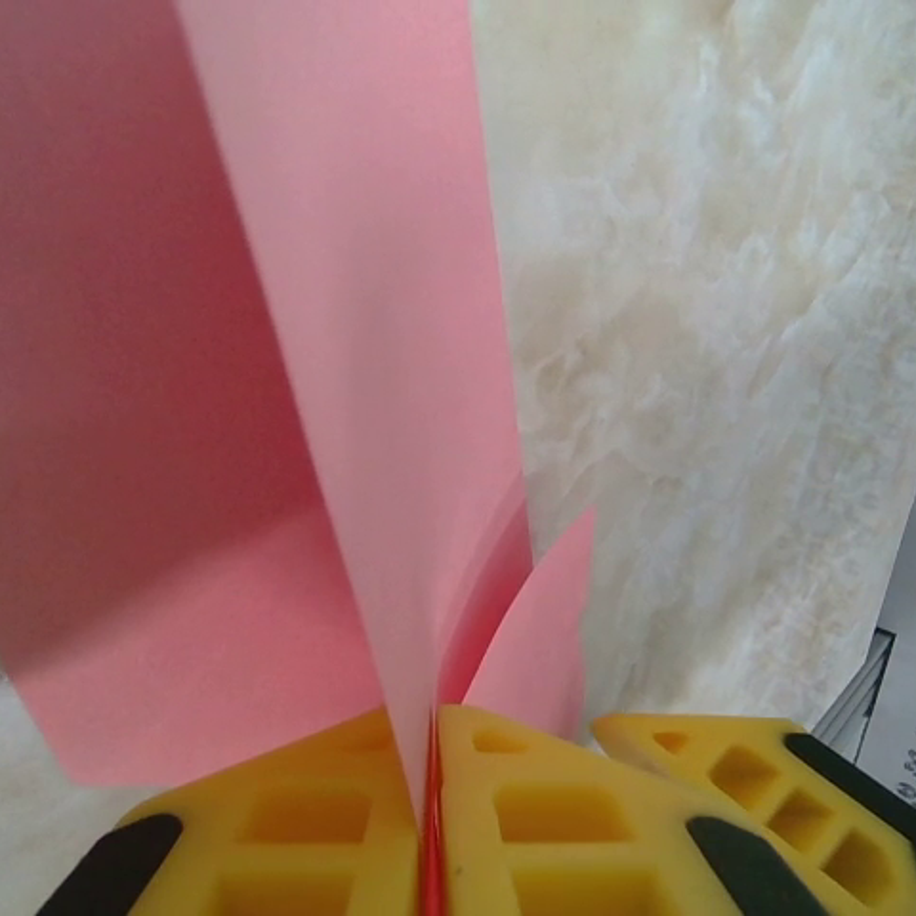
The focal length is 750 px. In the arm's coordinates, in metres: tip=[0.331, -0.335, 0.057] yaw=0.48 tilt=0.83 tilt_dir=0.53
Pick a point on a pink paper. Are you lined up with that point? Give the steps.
Pink paper: pixel (531, 676)
Spot straight below the gripper: (255, 617)
Offset right in the image ≈ 0.074 m
Offset up in the image ≈ -0.054 m
Image right, in the arm's axes = (cos(yaw), sin(yaw)) = (cos(0.48), sin(0.48)) = (0.887, 0.462)
Image up, in the arm's axes = (-sin(yaw), cos(yaw)) = (-0.462, 0.887)
Move = offset right * image right + offset up * image up = 0.074 * (0.887, 0.462) + (-0.054) * (-0.462, 0.887) = (0.091, -0.014) m
New position = tip + move = (0.331, -0.335) + (0.091, -0.014) = (0.422, -0.349) m
Length of the move = sqrt(0.091^2 + (-0.014)^2) = 0.092 m
Lined up (within 0.02 m)? 0.092 >= 0.02, so no
